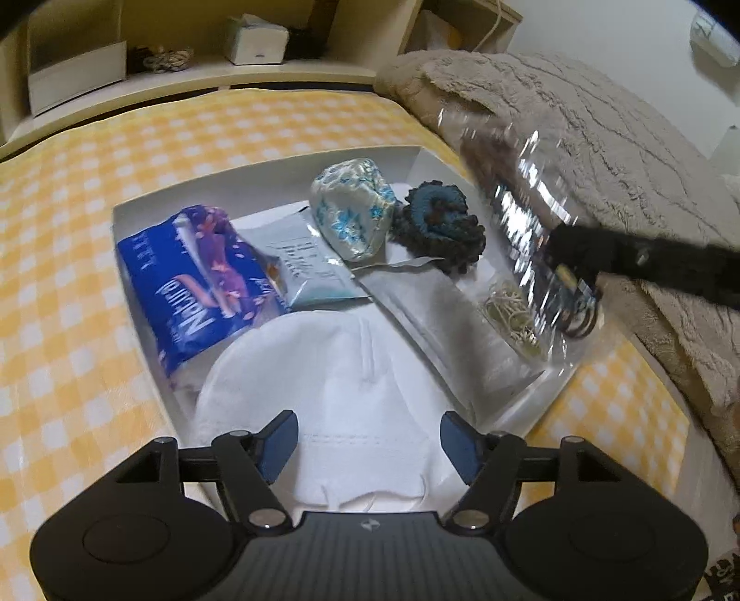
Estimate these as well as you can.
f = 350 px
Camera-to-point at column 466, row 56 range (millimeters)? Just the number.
408
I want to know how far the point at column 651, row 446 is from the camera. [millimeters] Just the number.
257
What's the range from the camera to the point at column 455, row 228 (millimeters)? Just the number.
268
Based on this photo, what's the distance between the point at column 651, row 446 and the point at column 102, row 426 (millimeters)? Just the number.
473
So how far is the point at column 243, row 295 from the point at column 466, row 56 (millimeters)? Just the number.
543
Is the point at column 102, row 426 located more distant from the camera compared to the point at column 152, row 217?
no
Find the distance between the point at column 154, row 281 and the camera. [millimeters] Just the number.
158
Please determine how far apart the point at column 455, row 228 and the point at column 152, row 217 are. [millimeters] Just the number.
238
